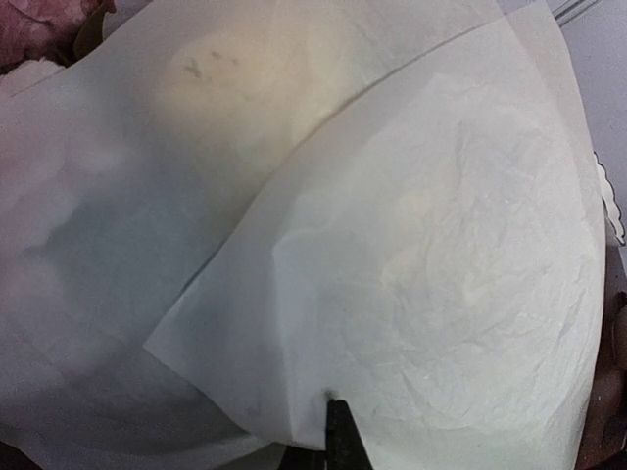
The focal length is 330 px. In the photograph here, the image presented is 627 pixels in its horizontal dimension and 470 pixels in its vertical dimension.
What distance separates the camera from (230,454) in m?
0.081

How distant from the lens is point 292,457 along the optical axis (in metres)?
0.062

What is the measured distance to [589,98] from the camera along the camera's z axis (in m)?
0.477

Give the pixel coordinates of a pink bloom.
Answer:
[39,25]

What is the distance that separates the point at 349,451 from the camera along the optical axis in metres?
0.064

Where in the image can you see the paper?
(441,244)
